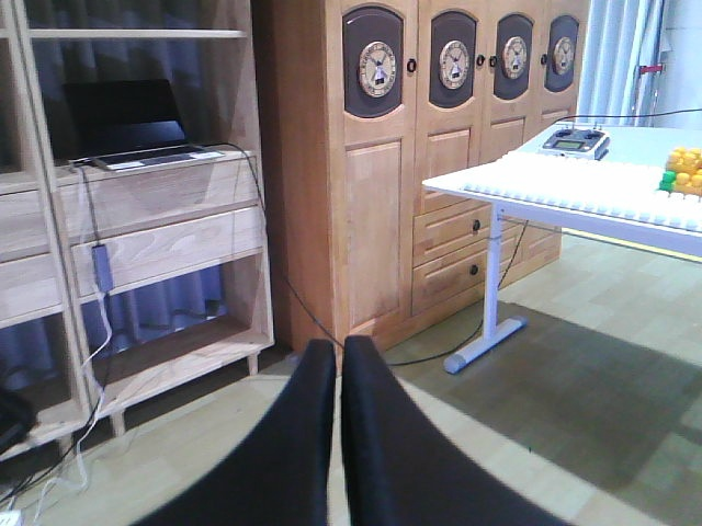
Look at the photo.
Q: depth of the spot at pixel (x=645, y=172)
A: About 138 centimetres from the camera.
Q: How far away does the spot at pixel (x=361, y=294) sit from the point where this was shot?
A: About 183 centimetres from the camera.
Q: Compute the norm of the vector from the spot at pixel (x=21, y=88) to the spot at pixel (x=478, y=467).
A: Straight line: 140 centimetres.
Q: Say whether the spot at pixel (x=478, y=467) sits closer to the lens than the spot at pixel (x=21, y=88) does.
A: Yep
